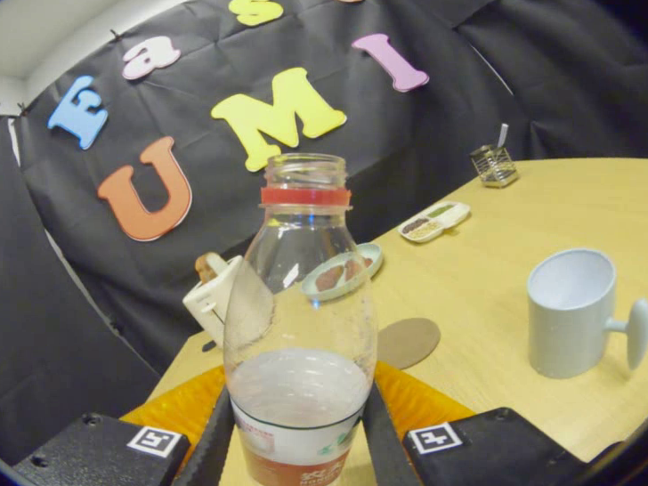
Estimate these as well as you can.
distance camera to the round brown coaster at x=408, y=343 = 0.324 meters
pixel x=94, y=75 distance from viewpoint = 0.682 meters
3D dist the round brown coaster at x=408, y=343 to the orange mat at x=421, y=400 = 0.251 meters
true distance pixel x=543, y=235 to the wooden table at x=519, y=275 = 0.125 meters
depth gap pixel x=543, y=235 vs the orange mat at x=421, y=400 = 0.296 meters
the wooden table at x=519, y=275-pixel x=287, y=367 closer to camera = pixel x=287, y=367
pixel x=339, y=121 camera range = 0.816 meters
